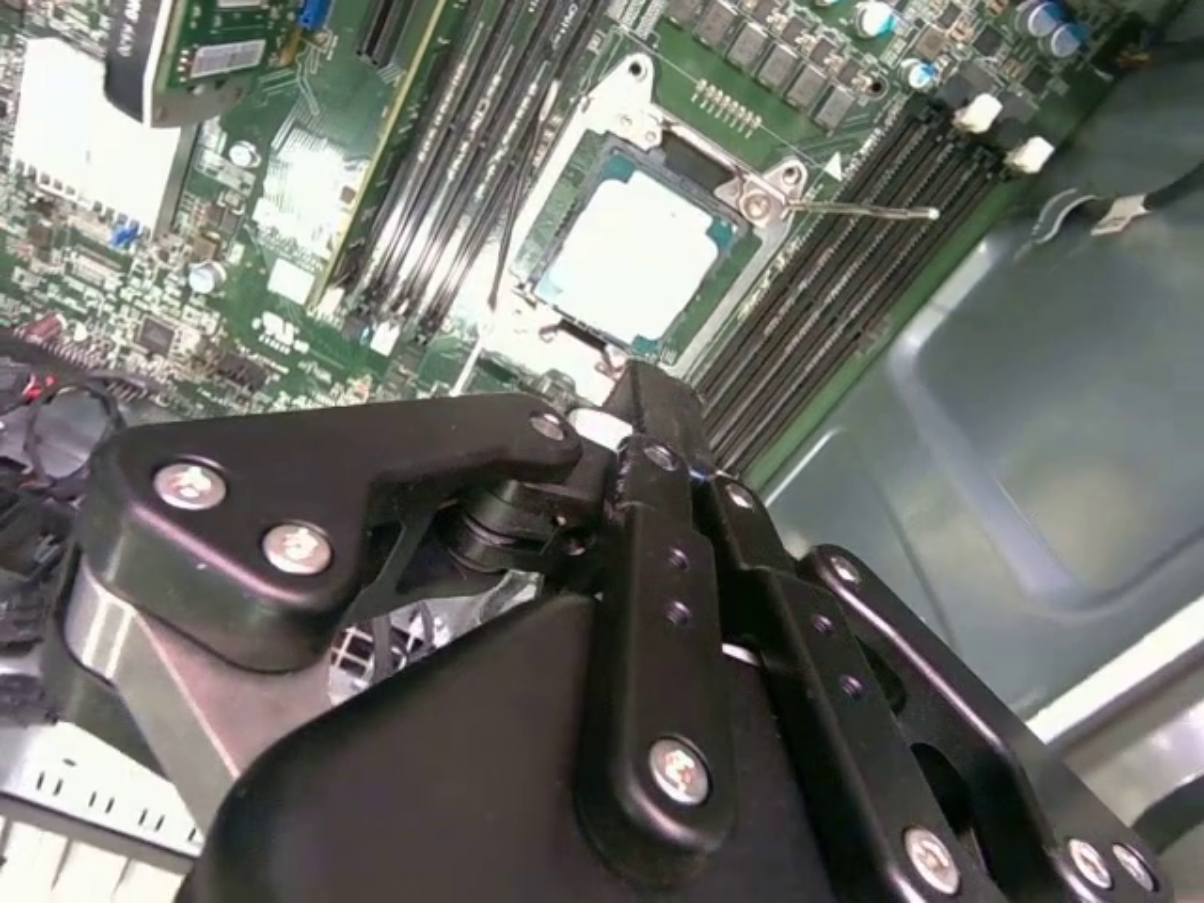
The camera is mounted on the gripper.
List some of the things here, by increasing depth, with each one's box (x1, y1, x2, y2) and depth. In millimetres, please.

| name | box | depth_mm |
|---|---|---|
| black cable | [1144, 162, 1204, 211] | 174 |
| blue capacitor | [1040, 23, 1087, 60] | 200 |
| blue capacitor | [901, 58, 939, 92] | 206 |
| black RAM slot | [722, 167, 997, 467] | 240 |
| green expansion card | [0, 0, 1133, 482] | 241 |
| black RAM slot | [707, 145, 952, 446] | 246 |
| black RAM slot | [698, 115, 920, 397] | 259 |
| black cable | [23, 378, 126, 499] | 275 |

